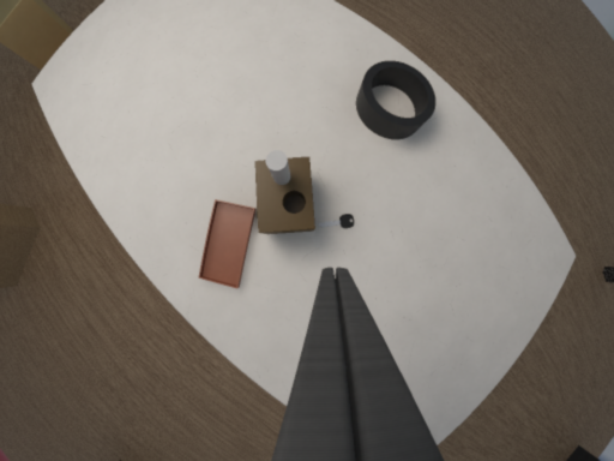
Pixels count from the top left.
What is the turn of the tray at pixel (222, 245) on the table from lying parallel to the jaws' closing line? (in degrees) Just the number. 78
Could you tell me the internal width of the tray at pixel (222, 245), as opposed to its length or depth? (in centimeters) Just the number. 4.9
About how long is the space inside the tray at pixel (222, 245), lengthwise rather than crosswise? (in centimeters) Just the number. 9.7
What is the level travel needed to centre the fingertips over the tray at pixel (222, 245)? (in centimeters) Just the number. 10.7
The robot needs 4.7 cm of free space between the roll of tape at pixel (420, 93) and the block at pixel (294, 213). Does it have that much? yes
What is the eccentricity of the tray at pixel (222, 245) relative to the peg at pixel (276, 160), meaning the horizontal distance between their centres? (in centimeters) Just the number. 10.0
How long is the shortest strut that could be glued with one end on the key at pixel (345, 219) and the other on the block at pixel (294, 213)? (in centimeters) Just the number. 0.8
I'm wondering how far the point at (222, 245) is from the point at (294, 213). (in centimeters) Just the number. 10.7
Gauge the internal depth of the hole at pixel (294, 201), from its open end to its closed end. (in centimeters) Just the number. 2.9
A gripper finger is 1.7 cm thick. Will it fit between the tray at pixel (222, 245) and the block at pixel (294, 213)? no
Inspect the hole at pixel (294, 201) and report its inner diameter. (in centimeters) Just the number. 2.3
